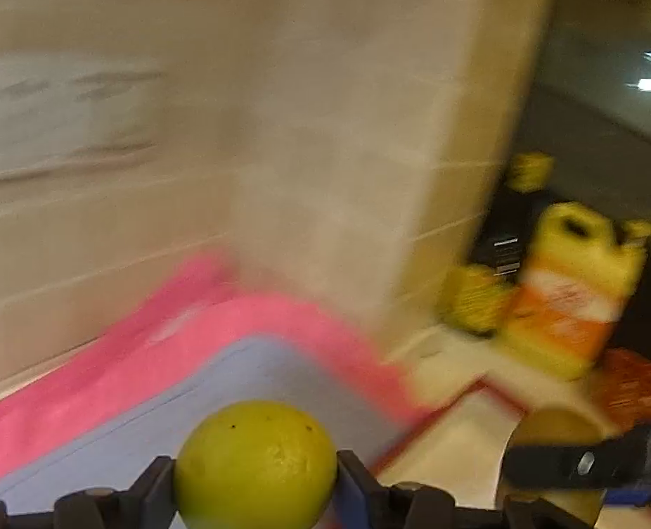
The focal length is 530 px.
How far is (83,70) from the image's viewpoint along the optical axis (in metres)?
0.322

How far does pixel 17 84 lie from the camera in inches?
11.07

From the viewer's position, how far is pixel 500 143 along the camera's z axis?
620mm

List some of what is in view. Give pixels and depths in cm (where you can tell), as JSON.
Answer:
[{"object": "kiwi", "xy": [558, 427]}, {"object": "socket plate", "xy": [41, 122], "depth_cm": 30.9}]

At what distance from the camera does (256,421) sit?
0.433 feet

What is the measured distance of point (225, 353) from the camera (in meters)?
0.504

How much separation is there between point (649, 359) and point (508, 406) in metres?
0.369

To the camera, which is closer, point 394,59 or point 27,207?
point 27,207

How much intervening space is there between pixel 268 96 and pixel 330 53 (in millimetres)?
81

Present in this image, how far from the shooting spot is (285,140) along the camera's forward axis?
0.520 meters

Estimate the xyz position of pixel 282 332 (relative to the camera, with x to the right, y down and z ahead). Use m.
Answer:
(-0.042, 0.067, 0.512)

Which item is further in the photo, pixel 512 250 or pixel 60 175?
pixel 512 250

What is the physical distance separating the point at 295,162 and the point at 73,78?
0.813 feet

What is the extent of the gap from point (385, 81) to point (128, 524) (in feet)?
1.422

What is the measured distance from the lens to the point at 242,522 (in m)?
0.117

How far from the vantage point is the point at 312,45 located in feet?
1.577

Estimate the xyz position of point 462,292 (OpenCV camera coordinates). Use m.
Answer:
(0.190, 0.035, 0.713)

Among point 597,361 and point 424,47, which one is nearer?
point 424,47
